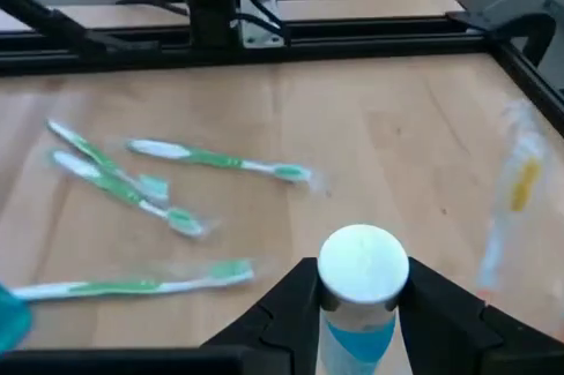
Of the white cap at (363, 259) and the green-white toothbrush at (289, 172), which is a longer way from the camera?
green-white toothbrush

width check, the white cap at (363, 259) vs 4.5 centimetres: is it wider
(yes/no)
no

